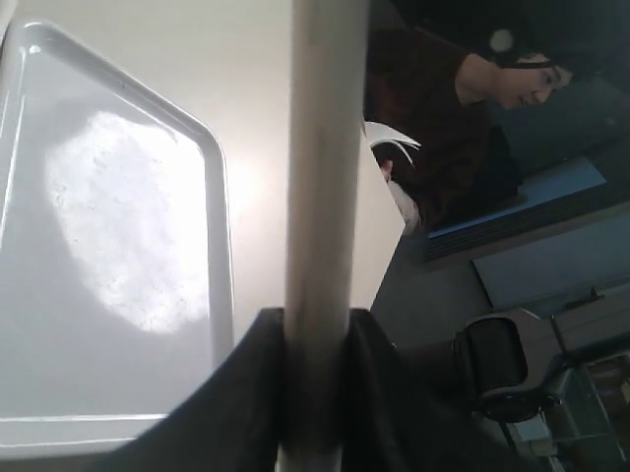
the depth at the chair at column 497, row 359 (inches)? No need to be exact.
19 in
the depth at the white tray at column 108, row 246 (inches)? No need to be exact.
12 in
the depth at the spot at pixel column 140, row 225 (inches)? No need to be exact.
13 in
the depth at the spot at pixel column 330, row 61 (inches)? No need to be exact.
3 in
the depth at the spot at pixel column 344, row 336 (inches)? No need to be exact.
4 in
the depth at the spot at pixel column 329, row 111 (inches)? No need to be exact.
3 in
